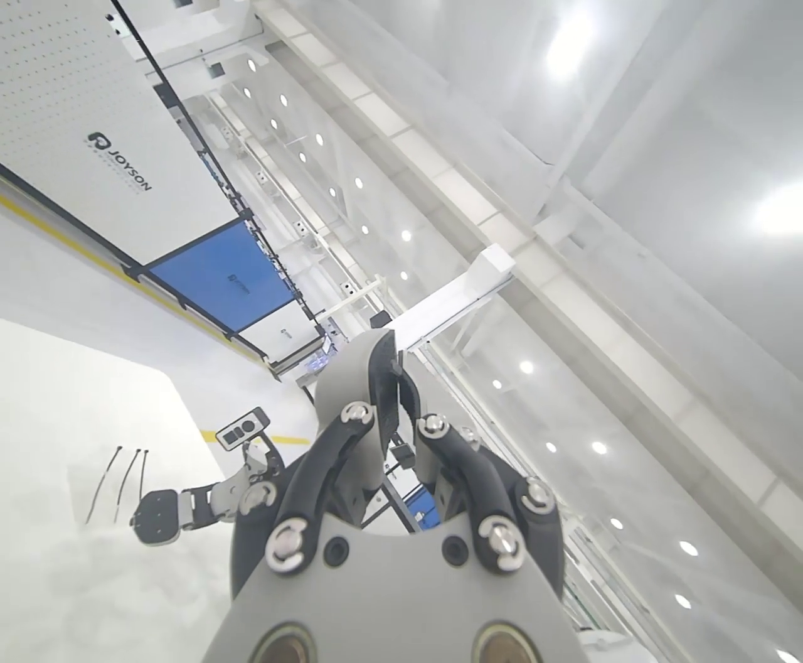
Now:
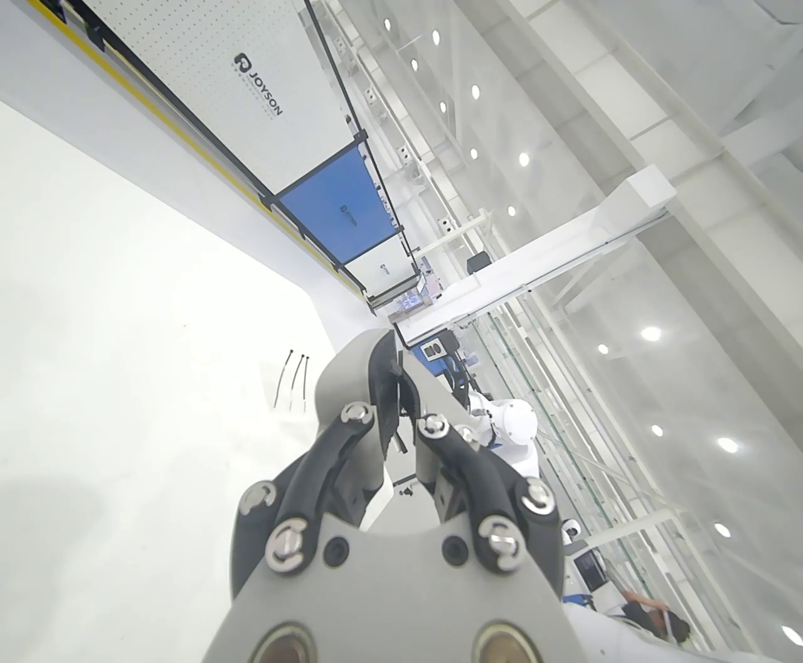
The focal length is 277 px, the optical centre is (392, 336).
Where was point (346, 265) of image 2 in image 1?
[241, 332]
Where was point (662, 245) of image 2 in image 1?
[514, 297]
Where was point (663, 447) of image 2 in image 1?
[559, 461]
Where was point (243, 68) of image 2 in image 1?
[100, 145]
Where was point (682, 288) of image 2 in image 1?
[535, 328]
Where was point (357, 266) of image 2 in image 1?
[254, 333]
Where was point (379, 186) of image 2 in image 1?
[271, 256]
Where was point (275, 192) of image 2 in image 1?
[143, 263]
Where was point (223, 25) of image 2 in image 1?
[74, 106]
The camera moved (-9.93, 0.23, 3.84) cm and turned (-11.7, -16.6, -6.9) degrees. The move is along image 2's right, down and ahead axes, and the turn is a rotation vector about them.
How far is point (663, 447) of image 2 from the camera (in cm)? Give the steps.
Match in image 1: (559, 461)
Lens distortion: small
With the camera's turn undone = (559, 461) rotated by (11.7, 16.6, 6.9) degrees = (655, 446)
Parallax in x = 655 − 663 = -8 px, too small to triangulate
Depth ≈ 348.7 cm
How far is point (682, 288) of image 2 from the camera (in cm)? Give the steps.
Match in image 1: (535, 328)
Lens distortion: small
With the camera's turn undone = (535, 328) rotated by (11.7, 16.6, 6.9) degrees = (668, 289)
Parallax in x = 668 − 682 = -14 px
Pixels from centre = 668 − 392 = 276 px
Depth = (focal length × move right − pixels from centre × move ahead) / parallax = (277 × (-9.93) − 276 × 3.84) / (-14) = (-2750.61 − 1059.84) / (-14) = -3810.45 / (-14) = 272.2 cm
